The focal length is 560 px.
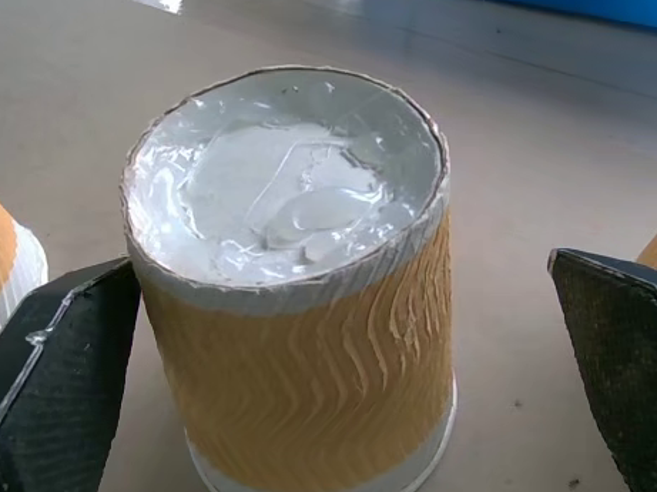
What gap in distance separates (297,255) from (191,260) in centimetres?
1.5

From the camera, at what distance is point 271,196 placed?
87 millimetres

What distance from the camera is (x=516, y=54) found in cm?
23.6

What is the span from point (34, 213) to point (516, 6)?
0.750 feet

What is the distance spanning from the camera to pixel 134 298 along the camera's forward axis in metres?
0.096

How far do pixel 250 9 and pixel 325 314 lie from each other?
239 millimetres

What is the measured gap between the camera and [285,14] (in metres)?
0.270

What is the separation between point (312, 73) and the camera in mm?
101

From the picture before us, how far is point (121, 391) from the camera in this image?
8.8cm

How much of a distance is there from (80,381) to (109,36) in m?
0.245

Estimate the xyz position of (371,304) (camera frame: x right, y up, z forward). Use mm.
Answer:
(6, -8, 82)

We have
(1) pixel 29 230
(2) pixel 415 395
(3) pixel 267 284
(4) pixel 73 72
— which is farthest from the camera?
(4) pixel 73 72

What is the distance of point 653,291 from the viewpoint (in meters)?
0.076

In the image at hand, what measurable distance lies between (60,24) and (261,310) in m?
0.274

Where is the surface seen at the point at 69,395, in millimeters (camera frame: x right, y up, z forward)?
(-33, -19, 70)

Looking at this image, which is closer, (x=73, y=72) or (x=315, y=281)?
(x=315, y=281)

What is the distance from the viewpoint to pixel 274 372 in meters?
0.086

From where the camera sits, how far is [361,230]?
0.080m

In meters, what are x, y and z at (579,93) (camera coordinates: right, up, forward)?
(0.096, 0.059, 0.217)

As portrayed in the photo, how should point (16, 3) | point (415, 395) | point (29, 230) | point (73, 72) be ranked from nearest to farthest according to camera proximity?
1. point (415, 395)
2. point (29, 230)
3. point (73, 72)
4. point (16, 3)

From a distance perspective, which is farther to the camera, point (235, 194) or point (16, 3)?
point (16, 3)

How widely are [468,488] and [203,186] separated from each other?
87 millimetres
